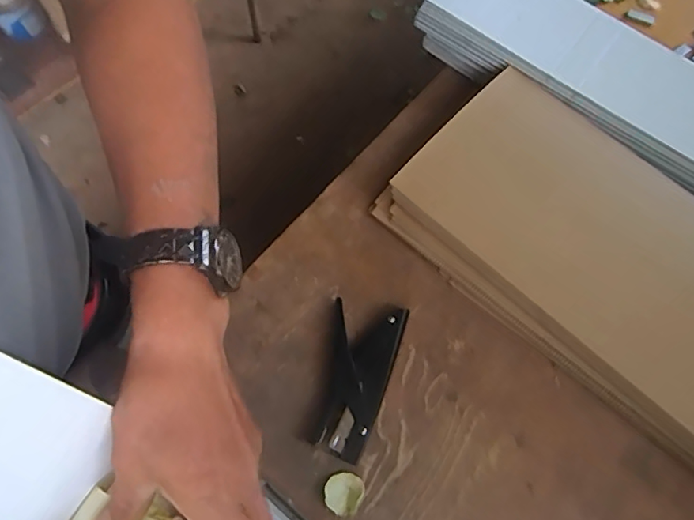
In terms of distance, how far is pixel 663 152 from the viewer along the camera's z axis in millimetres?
553

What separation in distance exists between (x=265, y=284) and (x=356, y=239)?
0.362ft

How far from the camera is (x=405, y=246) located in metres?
0.564

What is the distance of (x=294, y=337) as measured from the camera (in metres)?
0.524

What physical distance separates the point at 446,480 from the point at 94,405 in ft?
1.114

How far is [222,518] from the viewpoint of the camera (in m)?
0.267

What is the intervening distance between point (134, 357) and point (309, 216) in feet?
1.052

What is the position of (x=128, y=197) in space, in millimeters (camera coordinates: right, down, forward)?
(-125, -36, 297)

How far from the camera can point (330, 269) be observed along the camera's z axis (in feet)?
1.802

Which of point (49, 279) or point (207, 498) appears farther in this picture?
point (49, 279)

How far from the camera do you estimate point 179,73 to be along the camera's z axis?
0.299 metres

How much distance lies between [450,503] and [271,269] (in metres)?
0.285

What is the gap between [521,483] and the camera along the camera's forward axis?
0.486 m

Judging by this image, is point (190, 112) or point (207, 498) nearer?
point (207, 498)

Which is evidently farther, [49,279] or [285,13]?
[285,13]

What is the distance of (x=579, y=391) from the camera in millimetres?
518

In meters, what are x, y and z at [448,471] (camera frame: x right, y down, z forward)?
(0.096, 0.199, 0.489)

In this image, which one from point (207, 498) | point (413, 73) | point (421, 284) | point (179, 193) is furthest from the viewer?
point (413, 73)

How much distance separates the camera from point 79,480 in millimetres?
295

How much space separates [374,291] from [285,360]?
115mm

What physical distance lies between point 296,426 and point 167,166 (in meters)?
0.298

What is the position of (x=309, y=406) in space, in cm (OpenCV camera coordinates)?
(-3.6, 14.2, 50.3)

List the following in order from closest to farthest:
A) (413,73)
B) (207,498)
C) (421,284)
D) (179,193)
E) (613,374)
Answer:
(207,498), (179,193), (613,374), (421,284), (413,73)
